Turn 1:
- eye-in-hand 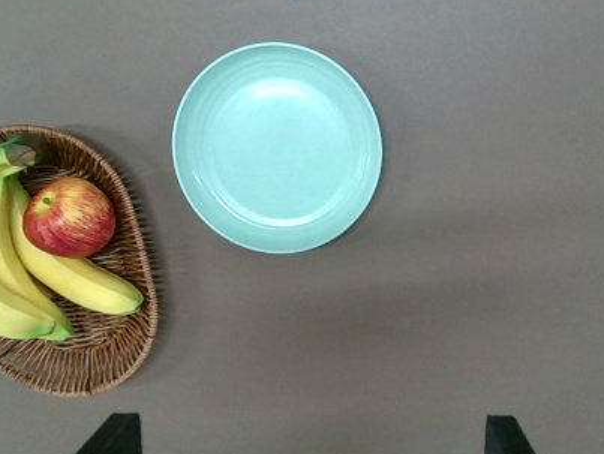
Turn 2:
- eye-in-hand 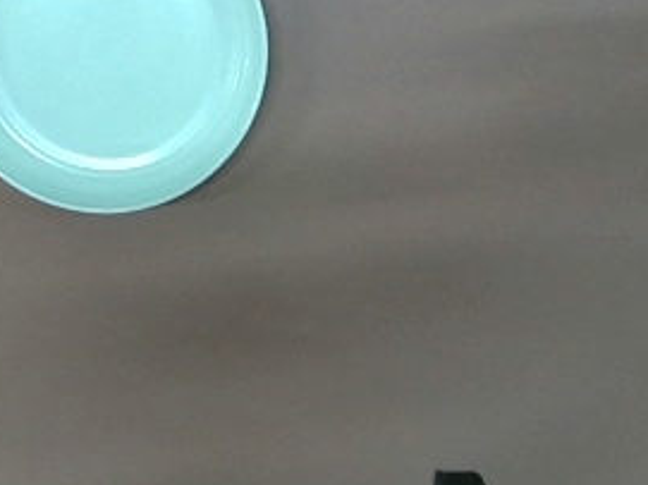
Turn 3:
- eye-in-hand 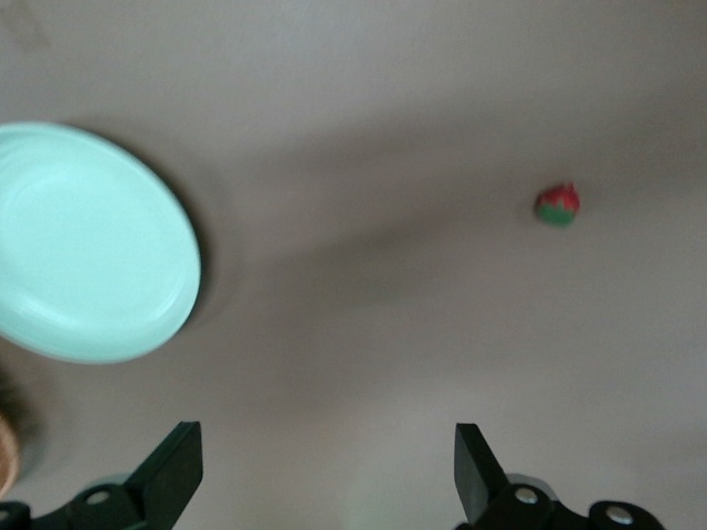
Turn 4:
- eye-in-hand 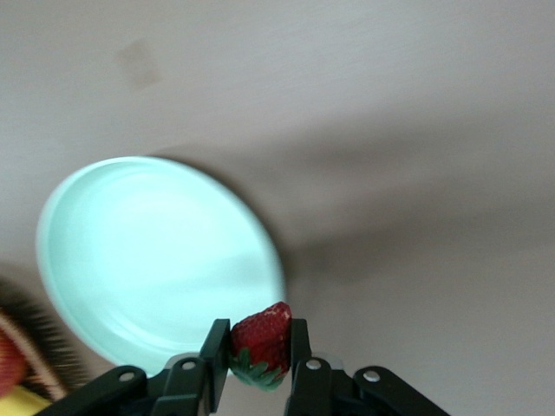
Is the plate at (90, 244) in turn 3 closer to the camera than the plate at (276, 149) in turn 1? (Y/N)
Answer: Y
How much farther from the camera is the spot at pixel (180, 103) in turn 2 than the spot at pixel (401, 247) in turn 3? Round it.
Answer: 18 centimetres
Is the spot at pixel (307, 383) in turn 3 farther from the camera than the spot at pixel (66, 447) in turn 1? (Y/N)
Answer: N
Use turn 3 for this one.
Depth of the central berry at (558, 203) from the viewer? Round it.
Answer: approximately 34 centimetres
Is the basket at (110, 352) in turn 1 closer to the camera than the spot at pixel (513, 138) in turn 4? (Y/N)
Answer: N
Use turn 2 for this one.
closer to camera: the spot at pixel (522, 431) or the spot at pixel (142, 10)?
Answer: the spot at pixel (142, 10)
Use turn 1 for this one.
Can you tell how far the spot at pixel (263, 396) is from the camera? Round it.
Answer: approximately 63 centimetres
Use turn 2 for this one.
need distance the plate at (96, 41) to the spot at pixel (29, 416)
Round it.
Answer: approximately 26 centimetres
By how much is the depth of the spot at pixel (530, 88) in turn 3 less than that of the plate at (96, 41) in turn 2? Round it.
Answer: 22 centimetres
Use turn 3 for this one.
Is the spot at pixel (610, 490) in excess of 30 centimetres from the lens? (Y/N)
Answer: Y
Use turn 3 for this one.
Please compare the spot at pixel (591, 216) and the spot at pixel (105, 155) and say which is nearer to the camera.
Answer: the spot at pixel (105, 155)
